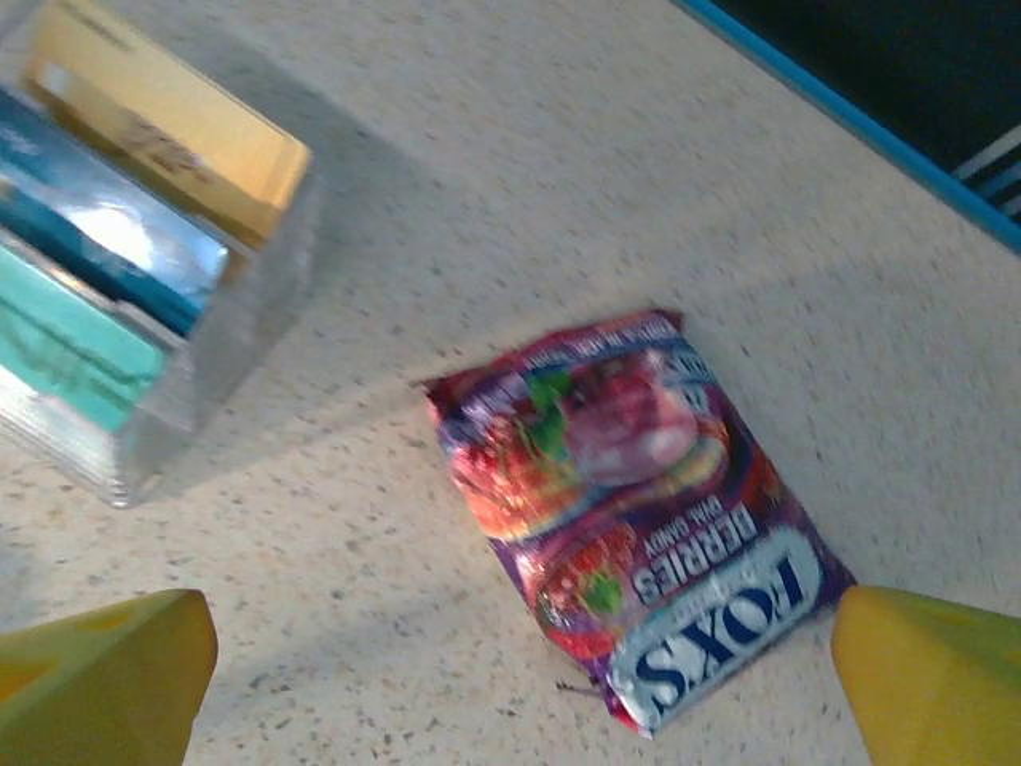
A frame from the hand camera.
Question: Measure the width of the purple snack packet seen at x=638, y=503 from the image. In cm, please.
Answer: About 10.5 centimeters.

